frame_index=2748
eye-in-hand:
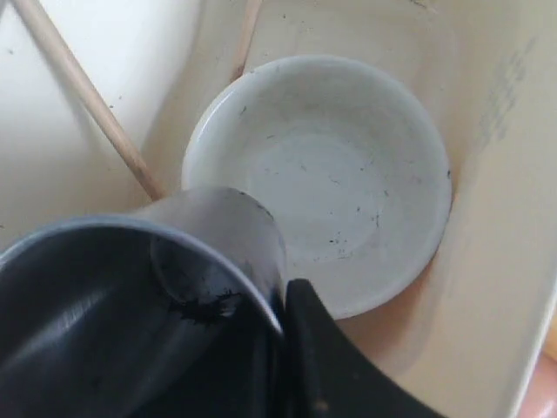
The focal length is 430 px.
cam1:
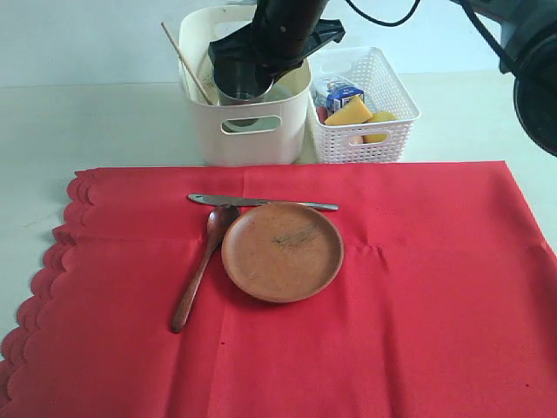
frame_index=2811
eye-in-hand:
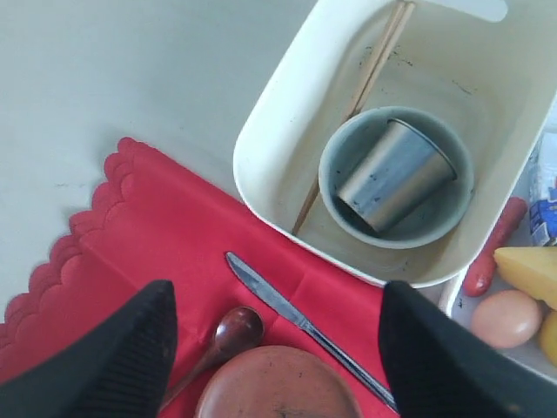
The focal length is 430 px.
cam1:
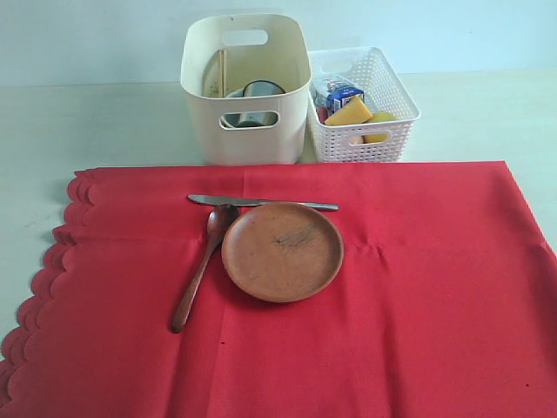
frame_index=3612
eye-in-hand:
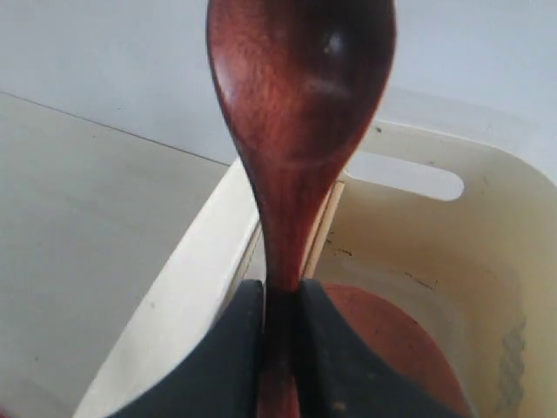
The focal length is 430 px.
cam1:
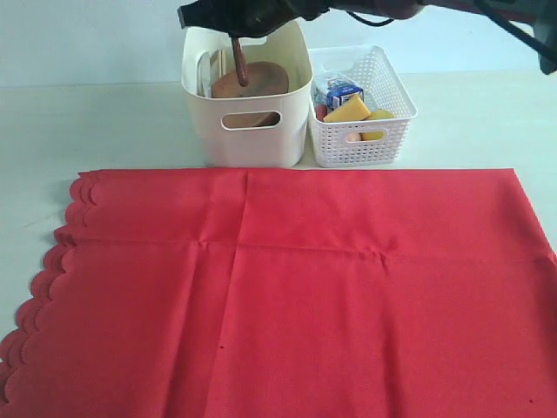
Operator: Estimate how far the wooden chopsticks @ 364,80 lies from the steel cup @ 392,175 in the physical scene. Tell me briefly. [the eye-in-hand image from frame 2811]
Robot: I get 14.6cm.
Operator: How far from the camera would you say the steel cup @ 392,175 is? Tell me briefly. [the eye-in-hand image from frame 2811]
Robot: 34.8cm.
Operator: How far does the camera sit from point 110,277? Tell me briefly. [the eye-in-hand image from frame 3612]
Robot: Point 110,277 sits about 35.9cm away.
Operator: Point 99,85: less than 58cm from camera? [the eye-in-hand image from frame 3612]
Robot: yes
